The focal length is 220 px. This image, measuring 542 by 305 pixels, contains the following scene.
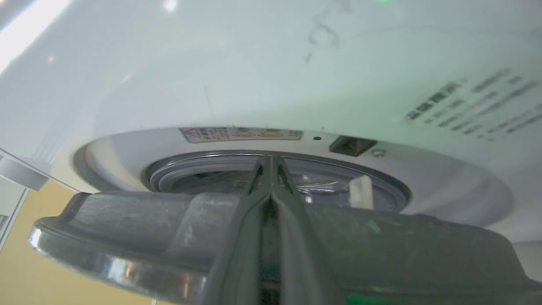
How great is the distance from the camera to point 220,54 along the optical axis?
0.204ft

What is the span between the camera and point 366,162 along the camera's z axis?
15.8 cm

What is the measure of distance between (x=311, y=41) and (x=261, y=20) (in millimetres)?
13

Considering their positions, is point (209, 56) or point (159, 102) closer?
point (209, 56)

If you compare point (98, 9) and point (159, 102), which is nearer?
point (98, 9)

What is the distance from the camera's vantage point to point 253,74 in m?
0.07

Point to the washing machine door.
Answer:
(118, 222)

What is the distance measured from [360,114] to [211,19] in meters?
0.06

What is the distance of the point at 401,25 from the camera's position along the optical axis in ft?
0.17

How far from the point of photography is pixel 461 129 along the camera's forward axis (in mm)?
82

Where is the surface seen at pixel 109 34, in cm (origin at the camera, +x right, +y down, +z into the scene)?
(-4.6, -3.4, 5.9)

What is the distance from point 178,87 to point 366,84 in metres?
0.06

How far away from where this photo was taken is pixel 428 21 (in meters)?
0.05

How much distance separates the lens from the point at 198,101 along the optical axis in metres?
0.08

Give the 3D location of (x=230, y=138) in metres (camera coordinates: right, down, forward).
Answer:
(-0.028, -0.010, 0.149)

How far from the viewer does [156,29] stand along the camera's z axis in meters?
0.06

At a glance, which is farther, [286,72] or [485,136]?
[485,136]
